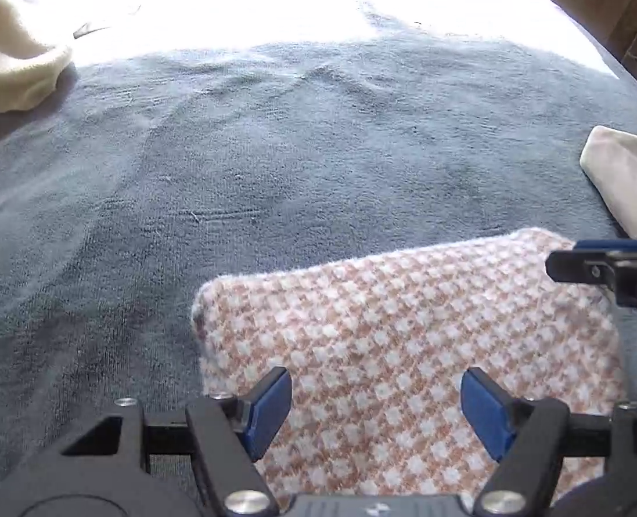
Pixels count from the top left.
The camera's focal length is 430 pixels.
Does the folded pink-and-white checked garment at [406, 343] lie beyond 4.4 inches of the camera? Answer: Yes
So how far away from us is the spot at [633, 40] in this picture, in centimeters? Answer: 126.3 centimeters
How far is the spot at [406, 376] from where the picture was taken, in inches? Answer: 8.3 inches
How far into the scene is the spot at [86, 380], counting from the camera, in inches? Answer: 9.5 inches
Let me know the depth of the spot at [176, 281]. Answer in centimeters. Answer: 29.1 centimeters
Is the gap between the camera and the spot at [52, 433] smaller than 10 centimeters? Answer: No
